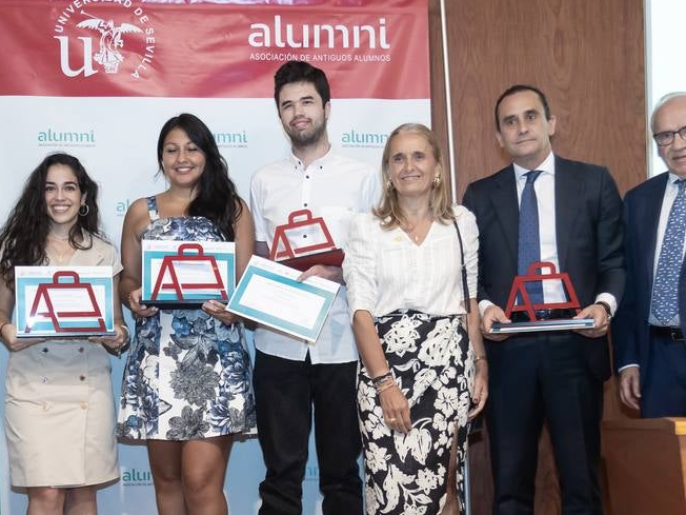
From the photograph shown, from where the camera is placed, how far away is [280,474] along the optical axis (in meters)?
3.14

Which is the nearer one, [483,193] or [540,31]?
[483,193]

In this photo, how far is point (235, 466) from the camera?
146 inches

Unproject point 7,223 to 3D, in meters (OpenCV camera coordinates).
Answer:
(-1.14, -0.12, 3.20)

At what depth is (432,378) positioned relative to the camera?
9.62 ft

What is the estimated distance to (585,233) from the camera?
331cm

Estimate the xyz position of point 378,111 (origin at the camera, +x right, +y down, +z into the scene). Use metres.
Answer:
(0.13, -0.58, 3.90)

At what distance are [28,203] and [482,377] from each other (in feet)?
5.28

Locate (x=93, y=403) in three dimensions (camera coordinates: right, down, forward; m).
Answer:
(-0.83, 0.48, 3.10)

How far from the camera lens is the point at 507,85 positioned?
415 centimetres

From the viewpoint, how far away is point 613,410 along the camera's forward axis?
4.06 metres

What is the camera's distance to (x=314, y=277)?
9.89 feet

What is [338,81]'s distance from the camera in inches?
153

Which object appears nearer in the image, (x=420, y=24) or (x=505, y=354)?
(x=505, y=354)

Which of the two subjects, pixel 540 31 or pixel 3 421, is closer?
pixel 3 421

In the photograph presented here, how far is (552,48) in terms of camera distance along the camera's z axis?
4186 millimetres

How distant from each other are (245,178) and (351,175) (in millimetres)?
651

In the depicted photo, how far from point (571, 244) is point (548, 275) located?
0.31 metres

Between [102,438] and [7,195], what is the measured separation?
114cm

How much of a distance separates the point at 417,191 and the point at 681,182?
2.98 feet

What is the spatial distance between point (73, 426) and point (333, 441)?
86 centimetres
